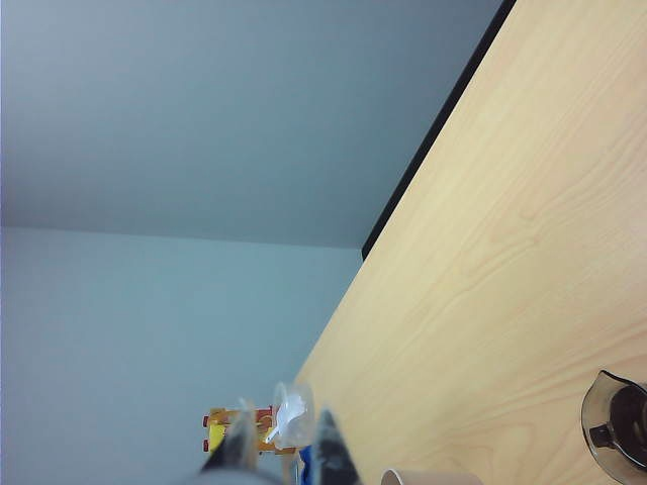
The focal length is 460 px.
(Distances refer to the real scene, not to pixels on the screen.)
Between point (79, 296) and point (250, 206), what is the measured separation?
89.1 centimetres

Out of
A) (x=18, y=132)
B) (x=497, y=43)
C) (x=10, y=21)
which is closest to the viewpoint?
(x=497, y=43)

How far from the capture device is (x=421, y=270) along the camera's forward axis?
64.1cm

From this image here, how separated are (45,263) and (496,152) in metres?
2.299

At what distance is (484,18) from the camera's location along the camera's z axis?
66.71 inches

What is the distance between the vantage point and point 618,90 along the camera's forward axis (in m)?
0.352

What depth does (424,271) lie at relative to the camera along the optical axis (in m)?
0.634

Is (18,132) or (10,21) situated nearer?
(10,21)

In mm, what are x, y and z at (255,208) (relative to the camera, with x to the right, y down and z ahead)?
(-382, -167, 2364)

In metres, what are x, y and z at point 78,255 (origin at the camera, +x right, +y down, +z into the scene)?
(-1.234, 0.069, 2.273)

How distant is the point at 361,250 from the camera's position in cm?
279.7

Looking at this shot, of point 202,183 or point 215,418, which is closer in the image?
point 215,418

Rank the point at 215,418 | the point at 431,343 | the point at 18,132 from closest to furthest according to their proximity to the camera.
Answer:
the point at 431,343, the point at 215,418, the point at 18,132

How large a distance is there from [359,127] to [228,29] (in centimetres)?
67.8

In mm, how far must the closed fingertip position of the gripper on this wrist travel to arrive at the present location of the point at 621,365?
328

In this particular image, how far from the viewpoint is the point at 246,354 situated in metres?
2.179

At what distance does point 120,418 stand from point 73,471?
234mm

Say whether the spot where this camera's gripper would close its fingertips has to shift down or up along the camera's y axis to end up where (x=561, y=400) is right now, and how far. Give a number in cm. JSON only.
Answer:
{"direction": "down", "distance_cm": 9.6}

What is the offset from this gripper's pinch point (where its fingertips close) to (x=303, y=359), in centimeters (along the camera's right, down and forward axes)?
(-11.6, 54.0, 214.8)

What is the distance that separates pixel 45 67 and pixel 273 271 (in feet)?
4.530

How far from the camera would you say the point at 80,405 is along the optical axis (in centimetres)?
184.6

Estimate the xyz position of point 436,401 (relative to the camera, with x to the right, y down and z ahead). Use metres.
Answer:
(0.134, 0.202, 0.580)

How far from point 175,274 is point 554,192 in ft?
7.172

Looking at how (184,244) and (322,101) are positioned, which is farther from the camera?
(184,244)

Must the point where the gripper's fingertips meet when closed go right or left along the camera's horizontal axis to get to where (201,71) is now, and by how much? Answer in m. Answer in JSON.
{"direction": "left", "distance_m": 0.469}

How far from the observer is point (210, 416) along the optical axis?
126.5cm

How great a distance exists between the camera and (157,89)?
5.791ft
